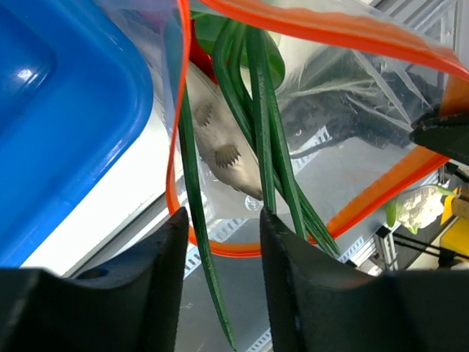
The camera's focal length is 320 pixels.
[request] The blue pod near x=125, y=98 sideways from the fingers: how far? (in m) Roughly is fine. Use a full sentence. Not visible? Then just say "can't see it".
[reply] can't see it
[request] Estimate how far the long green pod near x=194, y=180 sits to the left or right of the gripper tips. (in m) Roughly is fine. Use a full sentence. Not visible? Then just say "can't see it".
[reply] I need to move sideways to line up with the long green pod near x=194, y=180, and the move is 0.01 metres left.
